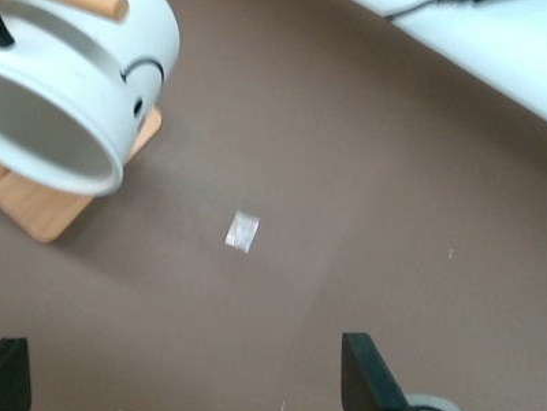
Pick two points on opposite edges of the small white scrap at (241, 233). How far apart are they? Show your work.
True size ≈ 3.4 cm
Edges: (235, 249), (248, 216)
Size in pixels = √((248 − 235)² + (249 − 216)²) = 35 px
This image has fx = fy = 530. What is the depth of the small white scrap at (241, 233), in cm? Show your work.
Depth = focal length × true size / size in pixels = 530 × 3.4 / 35 = 51.5 cm
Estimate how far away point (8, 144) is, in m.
0.27
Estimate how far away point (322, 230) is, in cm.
51.9
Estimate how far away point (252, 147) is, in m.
0.53
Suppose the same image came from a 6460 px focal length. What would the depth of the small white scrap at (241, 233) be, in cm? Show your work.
Depth = focal length × true size / size in pixels = 6460 × 3.4 / 35 = 627.5 cm
